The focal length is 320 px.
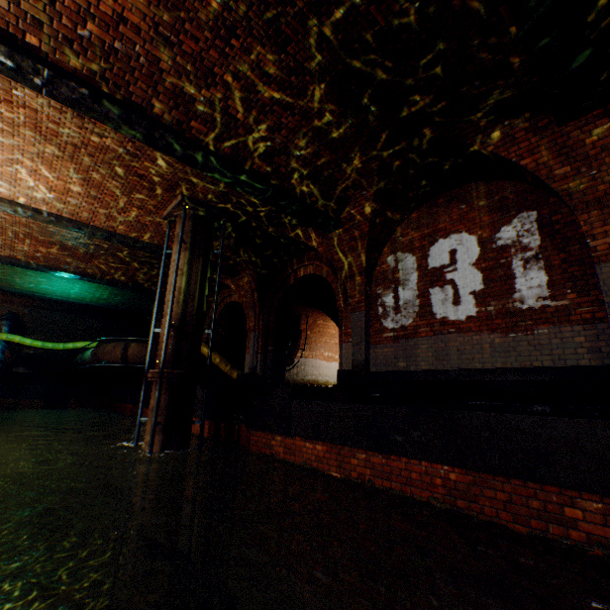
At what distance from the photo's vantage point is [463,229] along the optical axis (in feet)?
22.7

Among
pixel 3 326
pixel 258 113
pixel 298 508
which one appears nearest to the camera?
pixel 258 113

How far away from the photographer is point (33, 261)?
38.6 ft

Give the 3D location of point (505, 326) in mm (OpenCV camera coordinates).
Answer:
(3777, 407, 5924)

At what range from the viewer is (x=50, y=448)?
16.9m

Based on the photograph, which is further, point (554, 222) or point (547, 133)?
point (554, 222)

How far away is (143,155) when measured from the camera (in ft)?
21.0

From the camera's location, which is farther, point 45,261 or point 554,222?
point 45,261

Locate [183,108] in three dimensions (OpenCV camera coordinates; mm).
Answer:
(-1955, -3173, 5184)

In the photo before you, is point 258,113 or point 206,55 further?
point 258,113

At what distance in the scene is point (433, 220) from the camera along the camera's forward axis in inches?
296

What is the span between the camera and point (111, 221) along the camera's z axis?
8.81 metres

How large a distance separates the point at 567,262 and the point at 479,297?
1.49 m

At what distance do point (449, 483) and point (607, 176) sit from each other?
5.20m

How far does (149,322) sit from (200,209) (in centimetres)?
1734

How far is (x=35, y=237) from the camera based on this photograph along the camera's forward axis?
34.4 ft

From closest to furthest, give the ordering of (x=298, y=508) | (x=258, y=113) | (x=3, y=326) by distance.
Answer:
1. (x=258, y=113)
2. (x=298, y=508)
3. (x=3, y=326)

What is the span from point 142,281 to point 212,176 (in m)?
9.17

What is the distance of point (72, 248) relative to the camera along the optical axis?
36.7 feet

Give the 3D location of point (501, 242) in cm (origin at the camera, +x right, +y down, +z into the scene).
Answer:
(391, -124, 628)

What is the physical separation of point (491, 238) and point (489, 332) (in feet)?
6.33

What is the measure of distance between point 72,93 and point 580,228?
832 centimetres

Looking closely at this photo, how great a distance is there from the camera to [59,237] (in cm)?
1043
